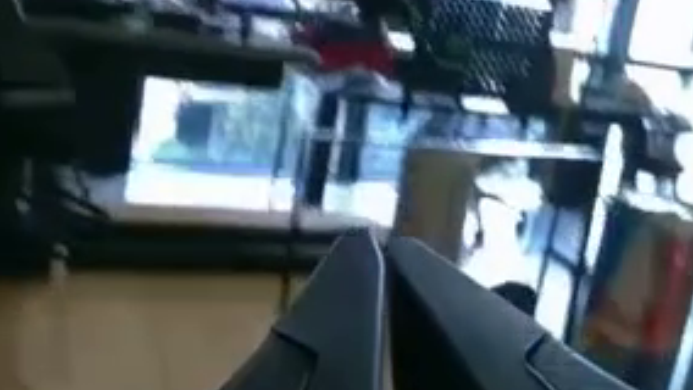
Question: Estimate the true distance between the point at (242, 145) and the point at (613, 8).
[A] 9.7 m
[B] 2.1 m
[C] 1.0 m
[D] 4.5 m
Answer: B

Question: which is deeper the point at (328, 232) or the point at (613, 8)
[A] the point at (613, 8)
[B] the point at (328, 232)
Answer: A

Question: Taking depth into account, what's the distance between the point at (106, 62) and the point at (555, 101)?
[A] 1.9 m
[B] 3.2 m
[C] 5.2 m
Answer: A

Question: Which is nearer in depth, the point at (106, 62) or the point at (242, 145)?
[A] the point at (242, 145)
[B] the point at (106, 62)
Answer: B

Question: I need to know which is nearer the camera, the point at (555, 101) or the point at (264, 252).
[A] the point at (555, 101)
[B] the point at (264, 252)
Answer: B

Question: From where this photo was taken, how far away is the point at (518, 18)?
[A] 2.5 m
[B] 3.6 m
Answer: A

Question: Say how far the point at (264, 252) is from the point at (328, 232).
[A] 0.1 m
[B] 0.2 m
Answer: A

